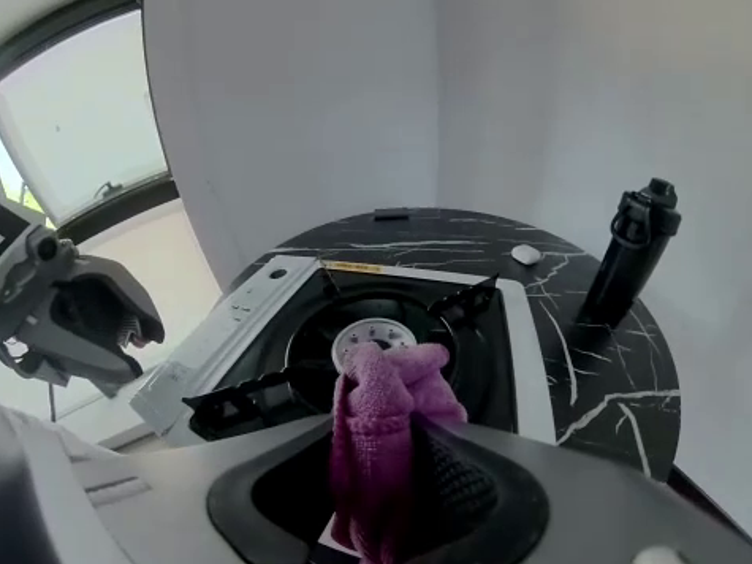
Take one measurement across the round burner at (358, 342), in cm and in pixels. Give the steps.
Actual span ≈ 6.5 cm
Edge pixels: (331, 352), (404, 326)
Span in pixels = √((404 - 331)² + (352 - 326)²) = 77 px
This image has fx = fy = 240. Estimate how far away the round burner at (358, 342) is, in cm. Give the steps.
Depth = focal length × actual span / span in pixels = 240 × 6.5 / 77 = 20.3 cm
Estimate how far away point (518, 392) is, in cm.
14.8
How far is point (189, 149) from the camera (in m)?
0.51
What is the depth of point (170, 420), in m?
0.13
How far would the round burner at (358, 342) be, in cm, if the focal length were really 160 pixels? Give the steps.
Depth = focal length × actual span / span in pixels = 160 × 6.5 / 77 = 13.5 cm
